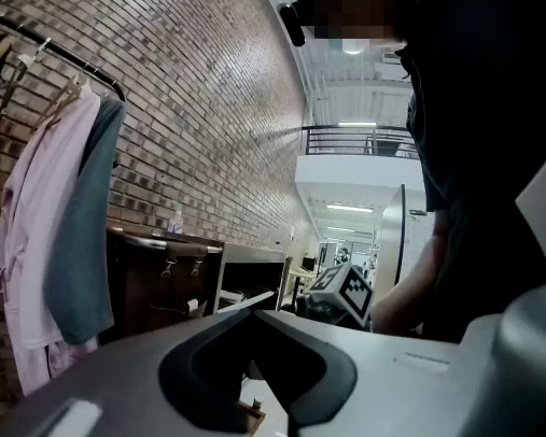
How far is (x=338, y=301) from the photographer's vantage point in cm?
17.4

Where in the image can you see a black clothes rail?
(47, 46)

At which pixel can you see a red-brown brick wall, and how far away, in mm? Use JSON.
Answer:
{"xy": [187, 89], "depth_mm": 801}

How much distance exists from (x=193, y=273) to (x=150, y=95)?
35.92 inches

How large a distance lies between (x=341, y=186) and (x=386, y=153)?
1.208 m

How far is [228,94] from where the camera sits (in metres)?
1.174

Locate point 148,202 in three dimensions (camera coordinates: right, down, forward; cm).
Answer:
(-62.2, -9.1, 67.6)

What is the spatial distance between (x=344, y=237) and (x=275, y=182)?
4.060 m

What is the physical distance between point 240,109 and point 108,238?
1503 mm

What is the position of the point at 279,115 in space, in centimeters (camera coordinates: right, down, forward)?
(12.7, -155.5, 227.6)

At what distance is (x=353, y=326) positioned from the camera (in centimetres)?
16.2

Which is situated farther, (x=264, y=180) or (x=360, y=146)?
(x=360, y=146)

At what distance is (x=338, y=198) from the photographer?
371.3cm

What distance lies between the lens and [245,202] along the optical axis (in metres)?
1.581

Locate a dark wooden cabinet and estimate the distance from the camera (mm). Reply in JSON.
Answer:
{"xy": [155, 283], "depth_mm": 355}

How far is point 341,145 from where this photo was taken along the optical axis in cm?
332.3

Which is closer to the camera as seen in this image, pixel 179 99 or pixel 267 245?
pixel 179 99

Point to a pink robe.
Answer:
(30,240)

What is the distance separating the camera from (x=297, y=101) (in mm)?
3217

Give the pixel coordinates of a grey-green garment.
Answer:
[84,240]

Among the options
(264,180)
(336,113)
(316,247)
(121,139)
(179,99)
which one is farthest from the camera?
(316,247)

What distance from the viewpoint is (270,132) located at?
2.025 metres
